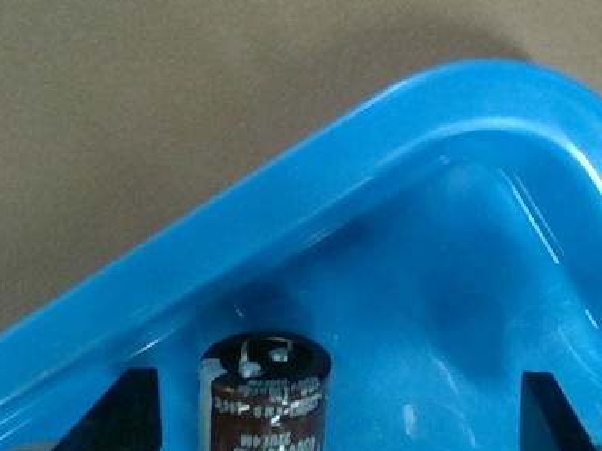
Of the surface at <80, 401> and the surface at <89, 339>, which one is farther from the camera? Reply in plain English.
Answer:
That would be the surface at <80, 401>.
